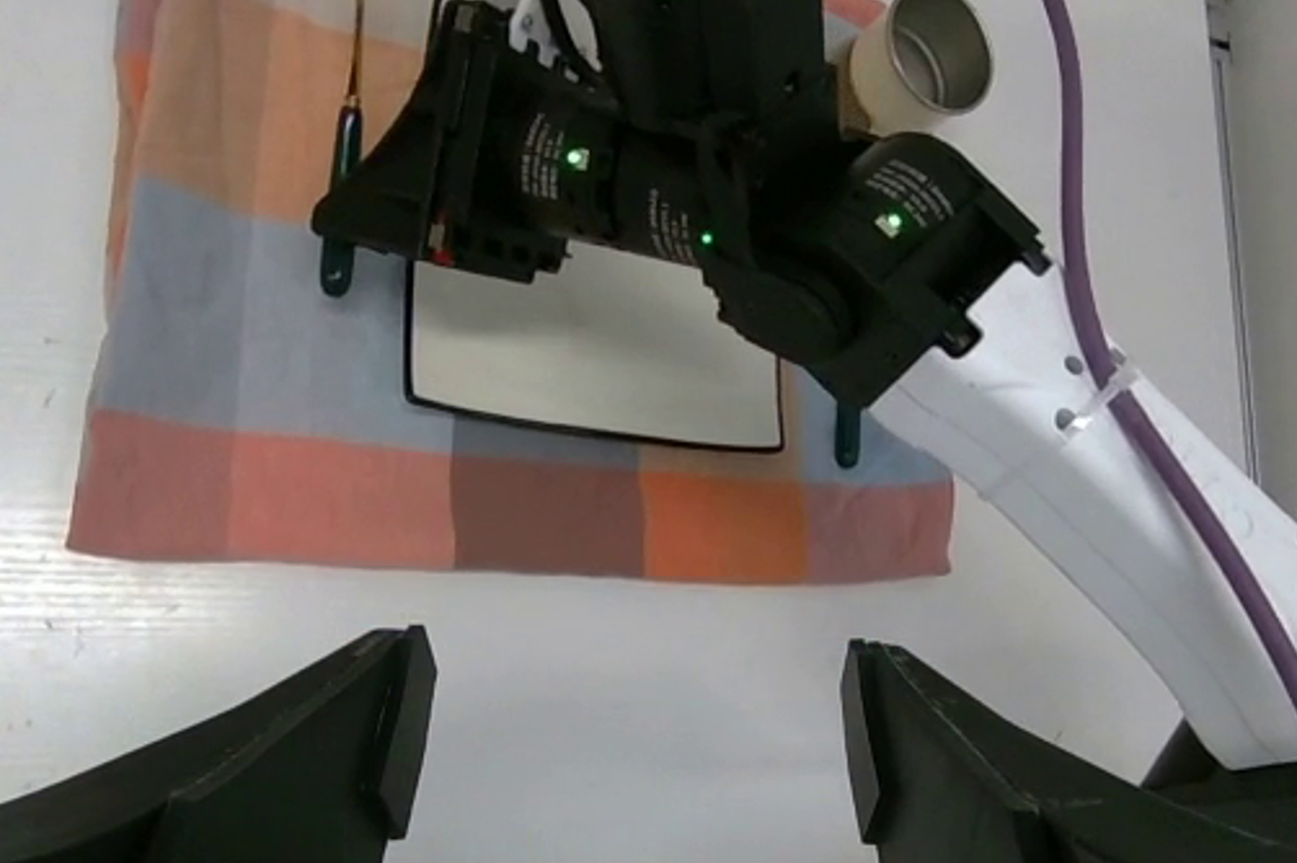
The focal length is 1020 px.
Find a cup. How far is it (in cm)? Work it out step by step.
Pixel: (921, 68)
Edge pixels: (890, 6), (945, 117)
Size in the image = √((945 − 890)² + (117 − 6)²) = 124 px
Actual size ≈ 6.9 cm
Depth = focal length × actual size / size in the image = 1020 × 6.9 / 124 = 56.8 cm
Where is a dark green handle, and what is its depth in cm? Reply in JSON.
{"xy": [347, 145], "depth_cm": 48.3}
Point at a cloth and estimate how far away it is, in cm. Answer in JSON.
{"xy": [254, 432], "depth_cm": 47.5}
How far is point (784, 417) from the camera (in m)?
0.60
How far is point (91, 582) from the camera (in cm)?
44.4
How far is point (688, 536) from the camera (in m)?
0.57
